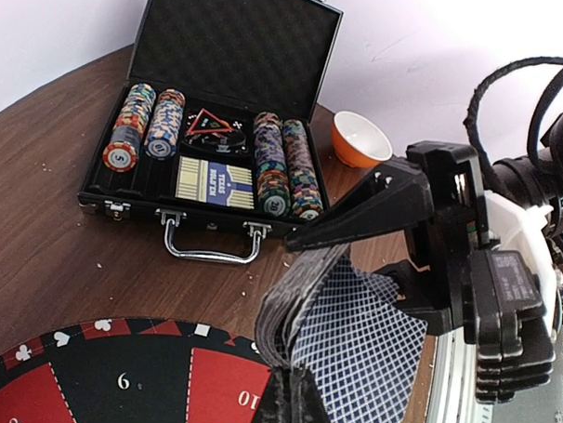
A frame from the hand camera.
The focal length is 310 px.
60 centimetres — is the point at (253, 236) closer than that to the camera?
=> Yes
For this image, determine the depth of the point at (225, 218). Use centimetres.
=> 32.9 centimetres
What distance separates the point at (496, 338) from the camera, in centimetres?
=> 6.5 centimetres
